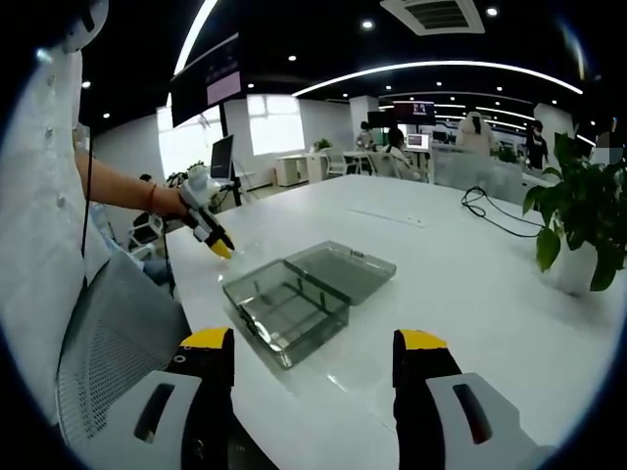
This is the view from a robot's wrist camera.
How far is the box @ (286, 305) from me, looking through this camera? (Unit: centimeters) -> About 31.1cm.
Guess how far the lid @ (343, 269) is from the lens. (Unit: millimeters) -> About 344mm.
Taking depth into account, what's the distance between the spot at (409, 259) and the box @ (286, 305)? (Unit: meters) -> About 0.255m.
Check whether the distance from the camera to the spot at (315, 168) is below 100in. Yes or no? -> No.
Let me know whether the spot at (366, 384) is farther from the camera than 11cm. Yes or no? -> Yes.
